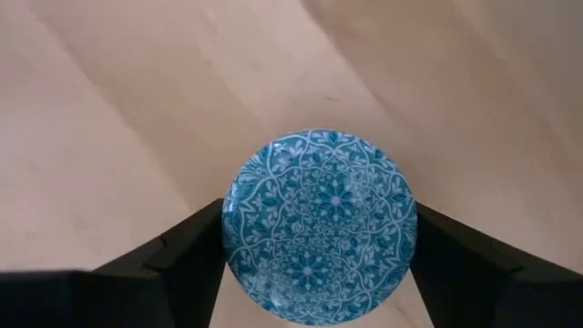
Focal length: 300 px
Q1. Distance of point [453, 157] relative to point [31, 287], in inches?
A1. 5.3 inches

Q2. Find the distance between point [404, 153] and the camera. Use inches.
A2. 5.0 inches

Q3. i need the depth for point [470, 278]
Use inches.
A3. 2.7 inches

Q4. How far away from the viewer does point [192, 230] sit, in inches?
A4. 3.0 inches

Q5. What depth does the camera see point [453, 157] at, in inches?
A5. 4.9 inches

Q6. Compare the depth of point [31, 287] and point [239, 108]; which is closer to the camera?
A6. Point [31, 287]

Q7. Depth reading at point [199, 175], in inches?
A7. 5.2 inches

